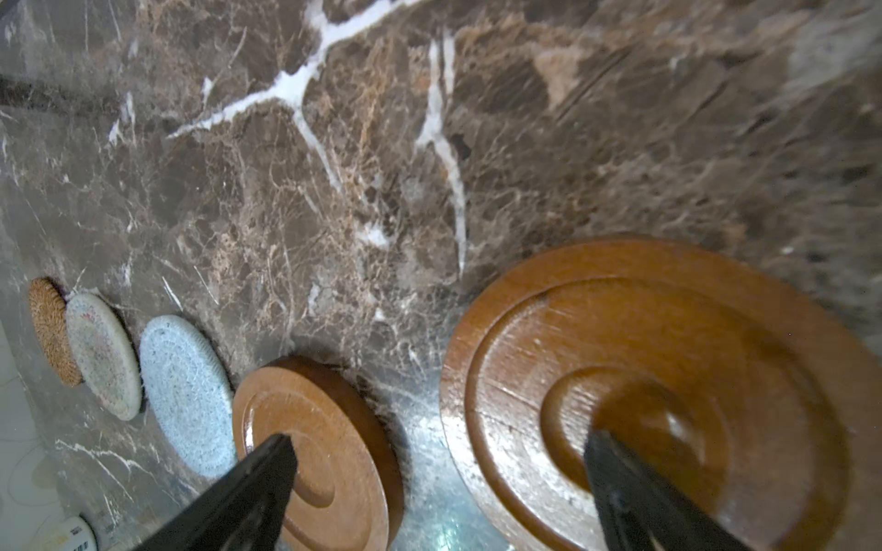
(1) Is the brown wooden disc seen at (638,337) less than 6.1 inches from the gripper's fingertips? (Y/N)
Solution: Y
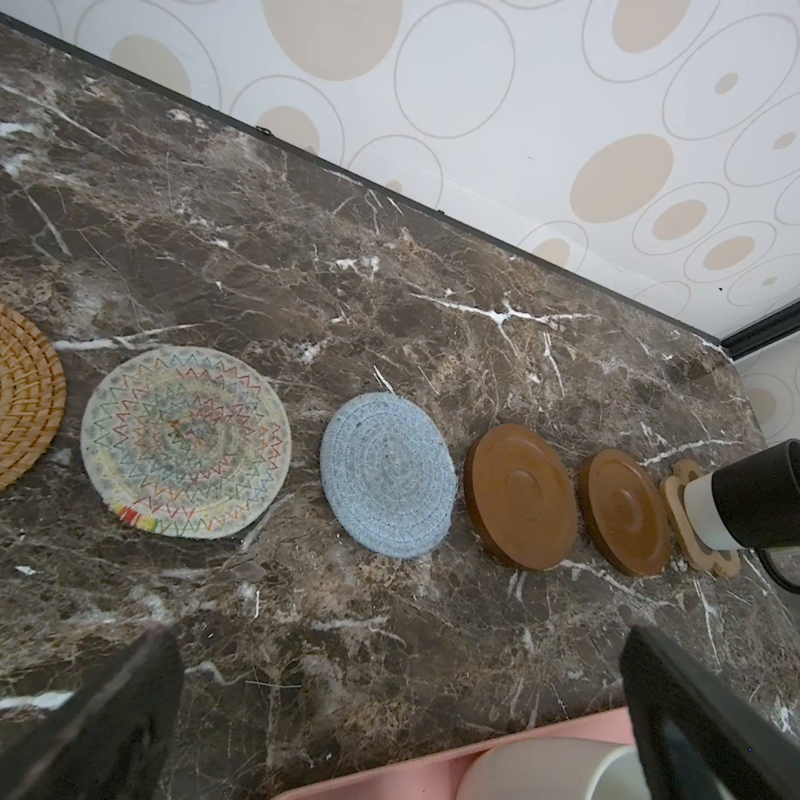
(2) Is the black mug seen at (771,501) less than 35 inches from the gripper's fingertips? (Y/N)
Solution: Y
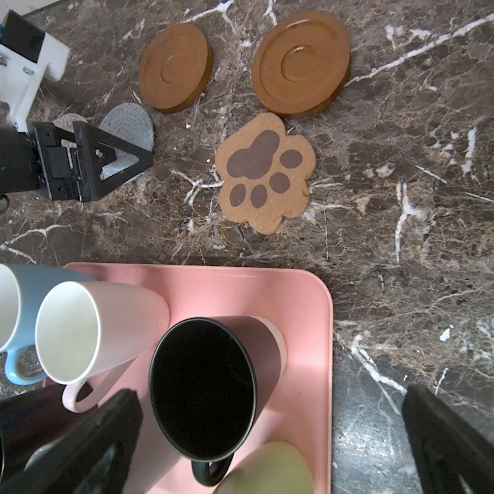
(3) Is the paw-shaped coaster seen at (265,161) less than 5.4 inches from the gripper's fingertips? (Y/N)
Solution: N
